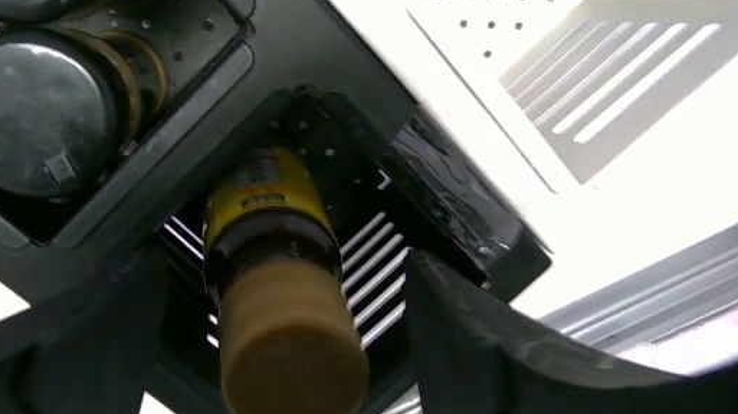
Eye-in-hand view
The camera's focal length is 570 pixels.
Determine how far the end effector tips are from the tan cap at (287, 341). I'd put it at 0.048 meters.
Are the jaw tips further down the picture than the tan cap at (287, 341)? No.
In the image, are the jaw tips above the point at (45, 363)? Yes.
